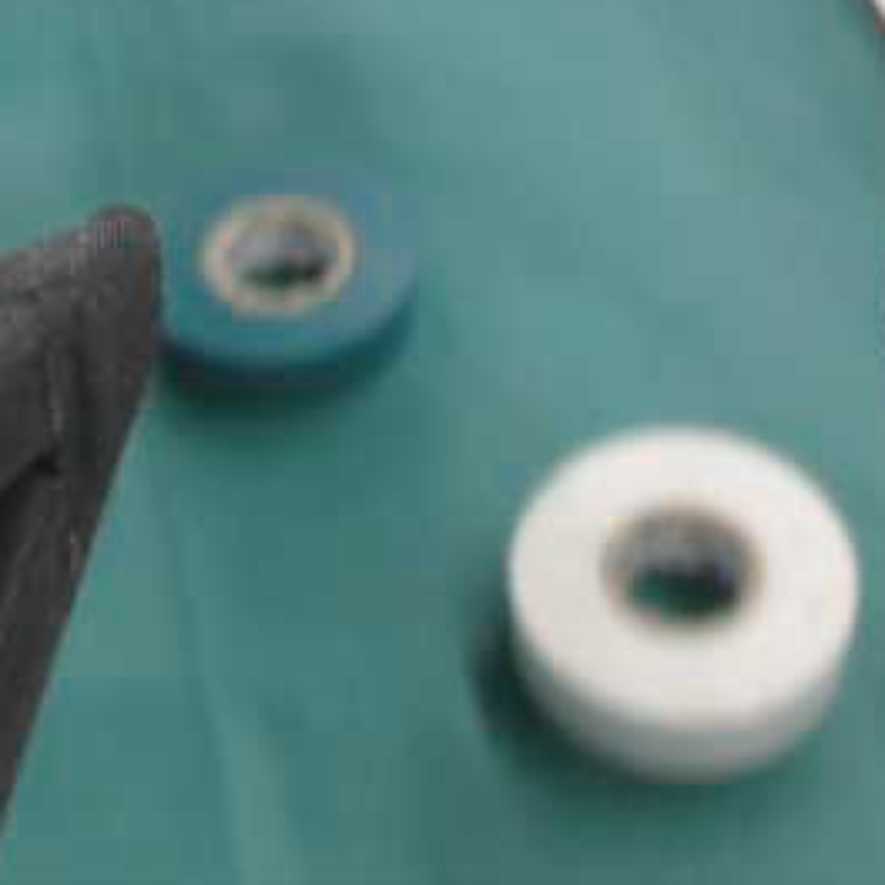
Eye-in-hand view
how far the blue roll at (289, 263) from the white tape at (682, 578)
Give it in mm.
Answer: 134 millimetres
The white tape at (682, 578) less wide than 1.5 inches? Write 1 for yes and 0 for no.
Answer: 0
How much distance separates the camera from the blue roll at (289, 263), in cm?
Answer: 55.2 centimetres
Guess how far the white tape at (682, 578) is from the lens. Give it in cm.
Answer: 49.4 centimetres
